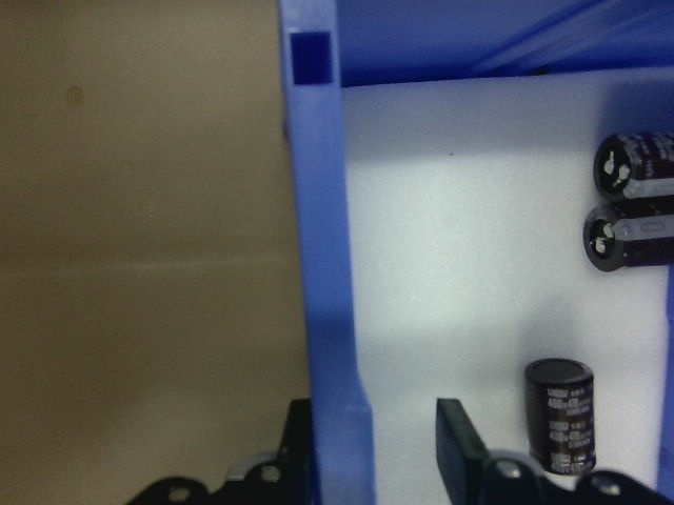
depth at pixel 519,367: 0.247 meters
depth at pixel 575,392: 0.219 meters
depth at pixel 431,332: 0.241 meters
